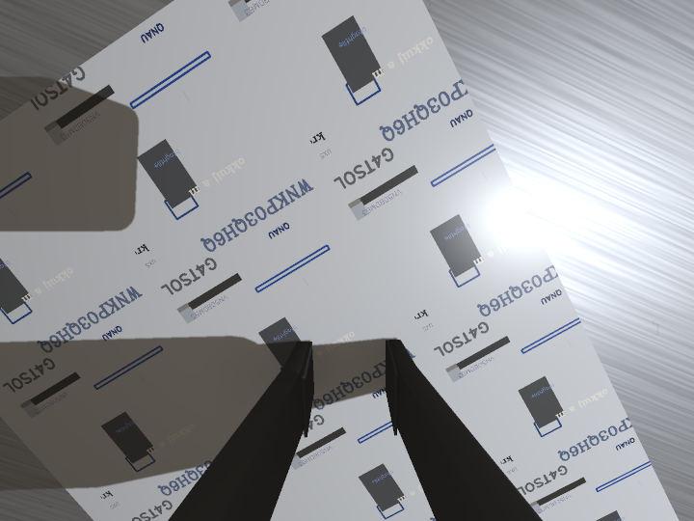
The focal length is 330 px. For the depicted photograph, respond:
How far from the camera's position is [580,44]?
109 mm

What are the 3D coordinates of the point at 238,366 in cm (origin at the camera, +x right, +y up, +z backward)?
(-4.1, -4.0, -12.6)

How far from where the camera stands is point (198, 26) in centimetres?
10.5

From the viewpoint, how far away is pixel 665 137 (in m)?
0.115

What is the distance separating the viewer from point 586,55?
0.110 m

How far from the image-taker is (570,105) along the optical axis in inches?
4.42

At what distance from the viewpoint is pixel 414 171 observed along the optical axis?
11.5cm

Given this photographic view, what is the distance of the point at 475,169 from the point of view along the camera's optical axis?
0.115 meters

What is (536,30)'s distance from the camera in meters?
0.108

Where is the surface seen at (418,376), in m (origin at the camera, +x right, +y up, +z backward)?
(0.021, -0.035, -0.098)

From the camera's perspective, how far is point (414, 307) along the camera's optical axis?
0.405ft
